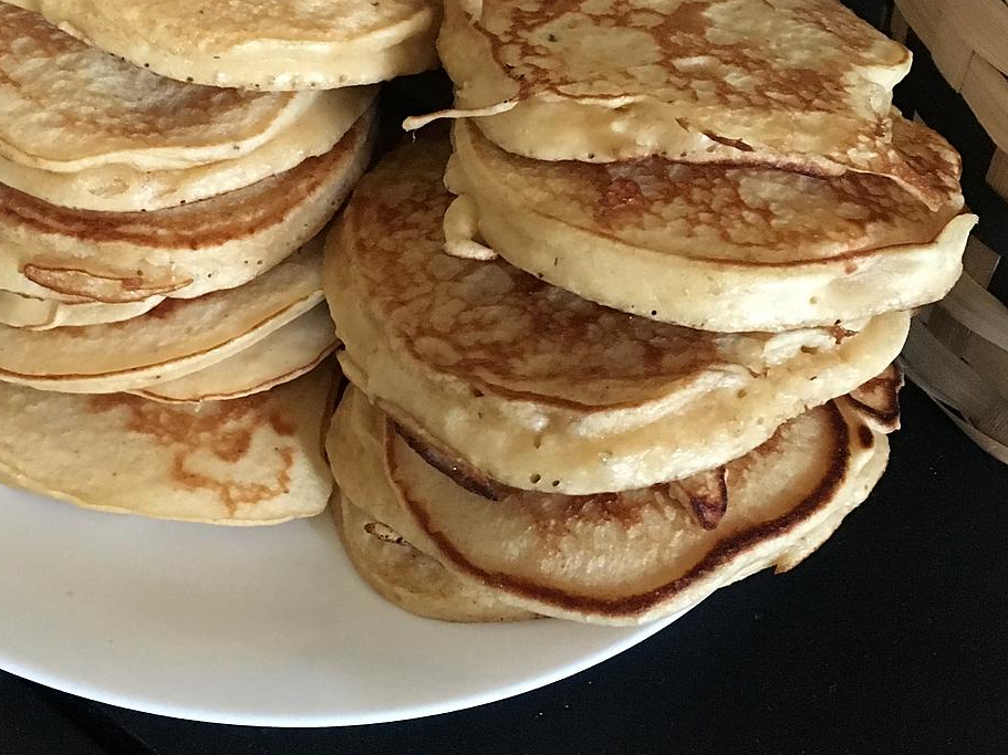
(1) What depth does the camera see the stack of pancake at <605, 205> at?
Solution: Roughly 38.3 cm.
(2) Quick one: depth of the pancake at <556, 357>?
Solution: Roughly 40.2 cm.
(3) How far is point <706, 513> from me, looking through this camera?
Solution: Roughly 39.8 cm.
